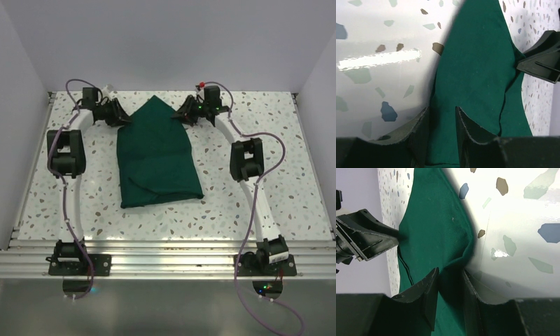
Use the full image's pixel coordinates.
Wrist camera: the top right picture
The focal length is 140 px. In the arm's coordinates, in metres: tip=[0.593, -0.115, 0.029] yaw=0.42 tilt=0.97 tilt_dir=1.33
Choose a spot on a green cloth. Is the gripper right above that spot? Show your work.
Green cloth: pixel (476, 70)
Where the gripper would land: (437, 105)
Offset right in the picture ≈ 0.072 m
Offset up in the picture ≈ 0.039 m
Picture right, in the arm's axes = (cos(yaw), sin(yaw)) = (cos(0.42), sin(0.42)) = (0.913, 0.408)
Picture up, in the arm's axes = (-sin(yaw), cos(yaw)) = (-0.408, 0.913)
Move = offset right × picture right + offset up × picture up = 0.072 × (0.913, 0.408) + 0.039 × (-0.408, 0.913) = (0.050, 0.065) m
New position = tip + move = (0.593, -0.115) + (0.050, 0.065) = (0.643, -0.050) m
Length of the move = √(0.050² + 0.065²) = 0.082 m
Lined up (within 0.02 m)? 0.082 ≥ 0.02, so no
